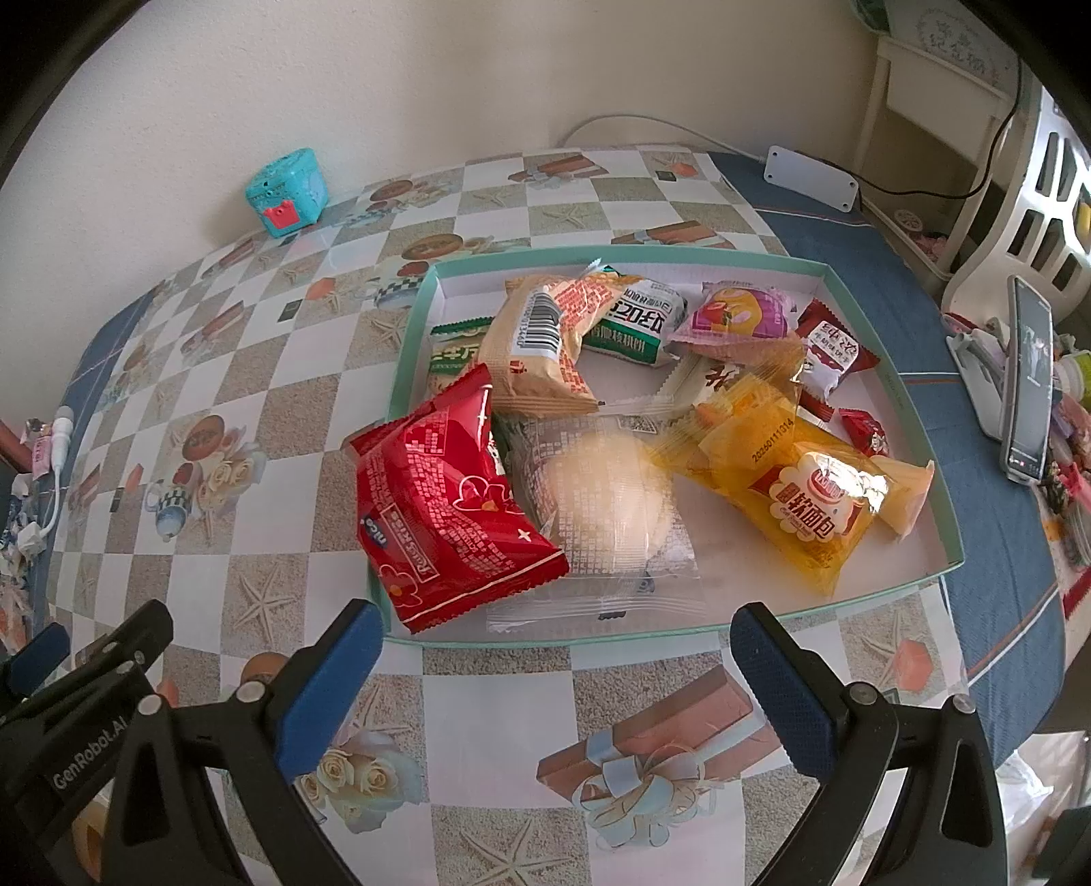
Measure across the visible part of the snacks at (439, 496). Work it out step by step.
True size ≈ 7.1 cm
Endpoints: (407, 416), (484, 604)
Apparent size = √((484 - 407)² + (604 - 416)²) = 203 px
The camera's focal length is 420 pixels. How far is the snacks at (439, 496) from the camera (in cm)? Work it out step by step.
Distance from the camera = focal length × true size / apparent size = 420 × 7.1 / 203 = 14.7 cm
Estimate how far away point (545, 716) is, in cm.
15.7
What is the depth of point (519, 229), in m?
0.31
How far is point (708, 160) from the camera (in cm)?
36.4
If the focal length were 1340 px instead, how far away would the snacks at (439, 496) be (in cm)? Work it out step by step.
Distance from the camera = focal length × true size / apparent size = 1340 × 7.1 / 203 = 46.9 cm
